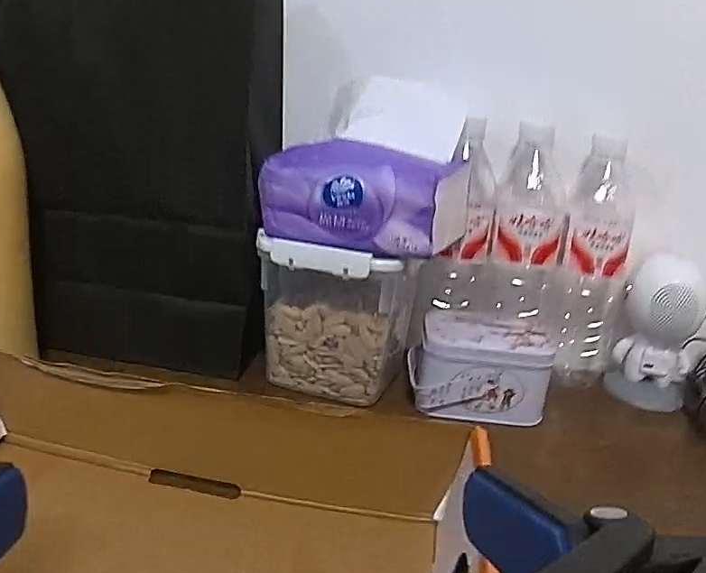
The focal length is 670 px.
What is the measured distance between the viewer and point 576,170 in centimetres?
57.9

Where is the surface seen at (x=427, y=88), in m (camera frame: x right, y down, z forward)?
(0.064, -0.160, 0.530)

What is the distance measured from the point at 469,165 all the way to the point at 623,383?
0.249 m

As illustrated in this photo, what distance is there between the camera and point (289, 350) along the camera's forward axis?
52.4cm

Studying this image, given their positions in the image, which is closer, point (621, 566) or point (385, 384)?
point (621, 566)

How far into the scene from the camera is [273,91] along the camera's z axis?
20.65 inches

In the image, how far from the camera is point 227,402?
376 millimetres

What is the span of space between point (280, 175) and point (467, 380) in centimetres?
20.9

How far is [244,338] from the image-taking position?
0.541 m

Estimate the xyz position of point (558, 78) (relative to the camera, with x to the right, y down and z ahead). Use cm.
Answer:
(18.7, -18.4, 56.1)

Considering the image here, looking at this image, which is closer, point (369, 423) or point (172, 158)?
point (369, 423)

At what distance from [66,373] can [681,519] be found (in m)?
0.419

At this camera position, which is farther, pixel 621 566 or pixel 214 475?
pixel 214 475

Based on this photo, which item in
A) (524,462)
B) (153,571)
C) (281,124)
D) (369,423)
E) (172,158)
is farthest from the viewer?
(281,124)

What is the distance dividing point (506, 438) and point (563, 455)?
47 millimetres

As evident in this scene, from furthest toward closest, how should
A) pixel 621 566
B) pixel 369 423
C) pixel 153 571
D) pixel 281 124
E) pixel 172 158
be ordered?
pixel 281 124
pixel 172 158
pixel 369 423
pixel 153 571
pixel 621 566

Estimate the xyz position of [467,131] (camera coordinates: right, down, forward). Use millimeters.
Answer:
(95, -126, 535)

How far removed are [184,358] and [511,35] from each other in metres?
0.401

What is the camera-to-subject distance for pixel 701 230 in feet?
1.910

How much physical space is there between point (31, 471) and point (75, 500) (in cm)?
4.4

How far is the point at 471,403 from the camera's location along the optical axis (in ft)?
1.677

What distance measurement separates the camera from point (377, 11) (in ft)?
1.846

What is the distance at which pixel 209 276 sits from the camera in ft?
1.736
